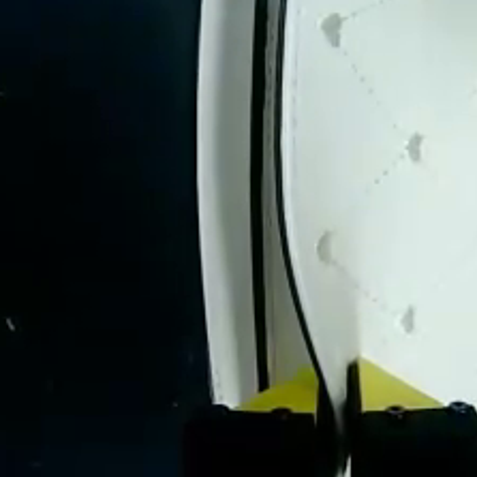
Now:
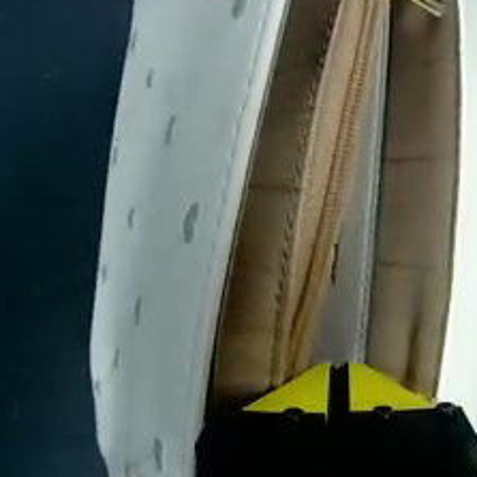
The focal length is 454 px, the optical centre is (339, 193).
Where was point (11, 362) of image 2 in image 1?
[172, 389]
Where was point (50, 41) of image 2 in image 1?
out of view
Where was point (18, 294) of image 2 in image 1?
[169, 282]
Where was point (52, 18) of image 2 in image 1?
out of view
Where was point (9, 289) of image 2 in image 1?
[155, 279]
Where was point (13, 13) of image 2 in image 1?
out of view
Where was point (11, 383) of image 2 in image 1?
[176, 421]
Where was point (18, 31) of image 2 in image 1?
out of view
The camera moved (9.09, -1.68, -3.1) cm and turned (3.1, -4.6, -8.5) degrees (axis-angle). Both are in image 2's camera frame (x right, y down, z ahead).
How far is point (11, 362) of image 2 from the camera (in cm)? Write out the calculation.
Match in image 1: (172, 389)
Lens distortion: too large to triangulate
Depth ≈ 14.2 cm
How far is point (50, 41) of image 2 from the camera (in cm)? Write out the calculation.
Match in image 1: out of view, so can't triangulate
Depth ≈ 15.9 cm
